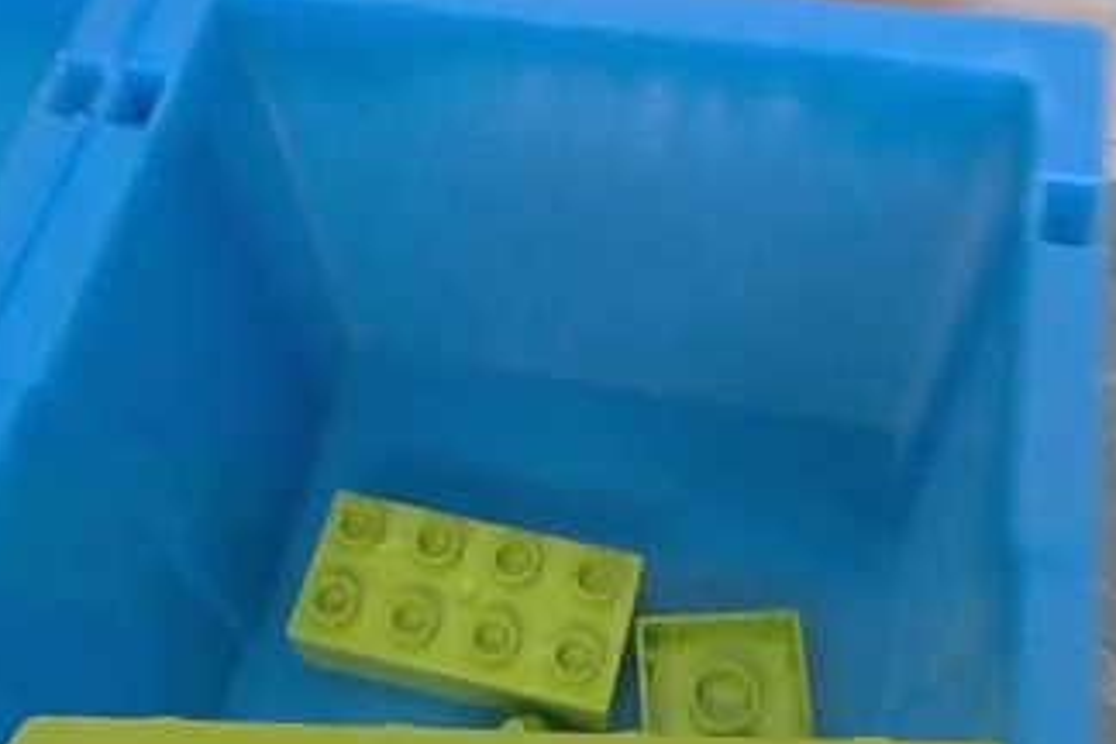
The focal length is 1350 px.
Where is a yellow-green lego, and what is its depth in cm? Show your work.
Pixel: (421, 601)
Endpoints: (307, 574), (623, 643)
Size in the image = sqrt((623 - 307)^2 + (643 - 574)^2) = 323 px
Actual size ≈ 6.3 cm
Distance from the camera = focal length * actual size / size in the image = 1350 * 6.3 / 323 = 26.3 cm
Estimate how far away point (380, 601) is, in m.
0.262
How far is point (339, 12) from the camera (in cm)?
22.1
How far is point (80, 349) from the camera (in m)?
0.197
